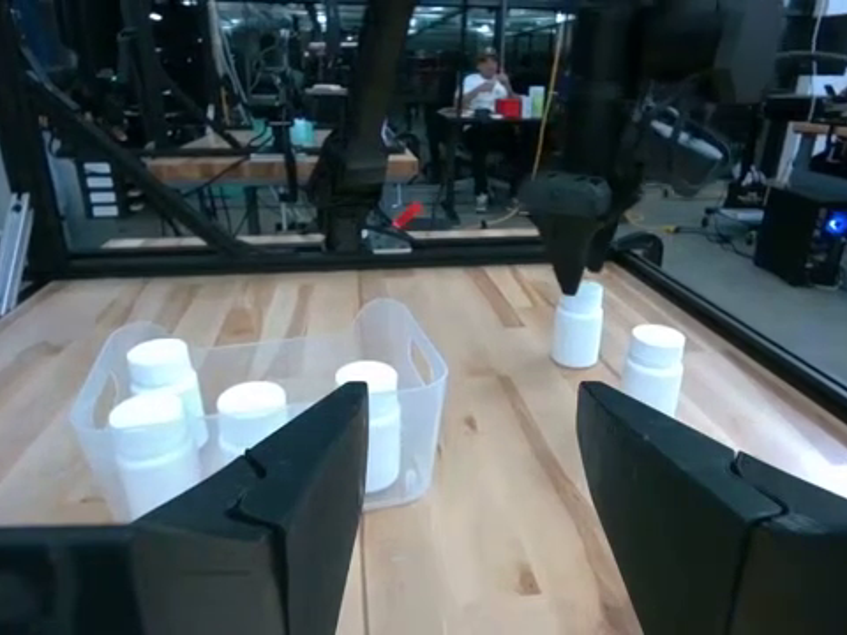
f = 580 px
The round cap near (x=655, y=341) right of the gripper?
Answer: Yes
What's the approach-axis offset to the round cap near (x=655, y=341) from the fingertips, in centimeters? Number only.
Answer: 26.8
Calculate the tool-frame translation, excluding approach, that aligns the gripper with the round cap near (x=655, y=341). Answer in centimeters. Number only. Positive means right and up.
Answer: (14.5, -9.8)
